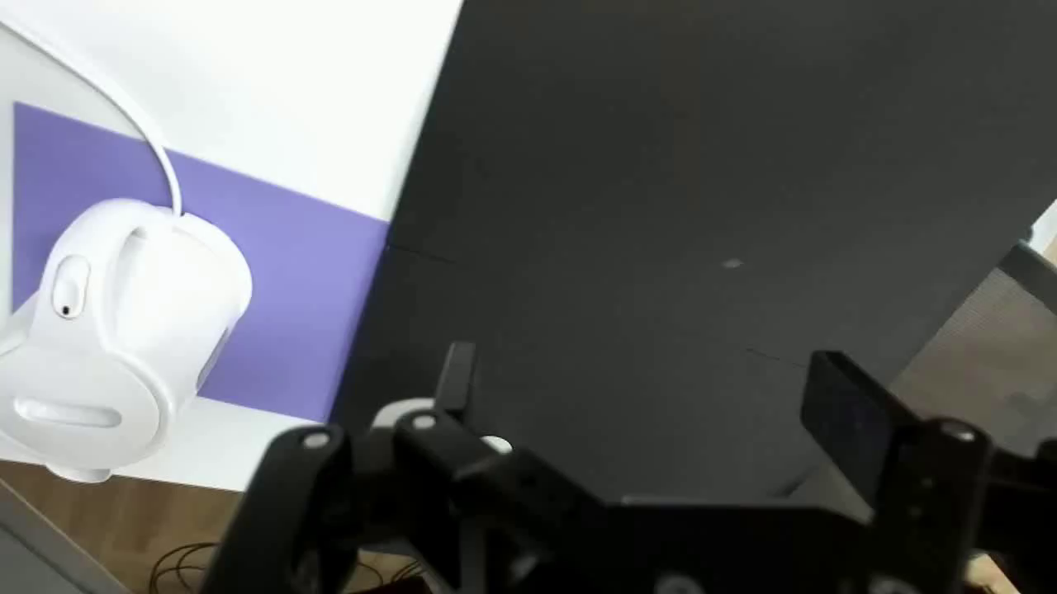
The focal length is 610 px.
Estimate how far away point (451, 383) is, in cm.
13.3
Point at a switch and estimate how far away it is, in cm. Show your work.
Position in the image: (71, 273)
Opposite edges: (65, 317), (74, 255)
Apparent span = √((74 − 65)² + (317 − 255)²) = 63 px
Actual span ≈ 3.9 cm
Distance = focal length × actual span ÷ apparent span = 610 × 3.9 ÷ 63 = 37.8 cm
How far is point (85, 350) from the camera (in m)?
0.383
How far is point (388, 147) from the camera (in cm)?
51.5
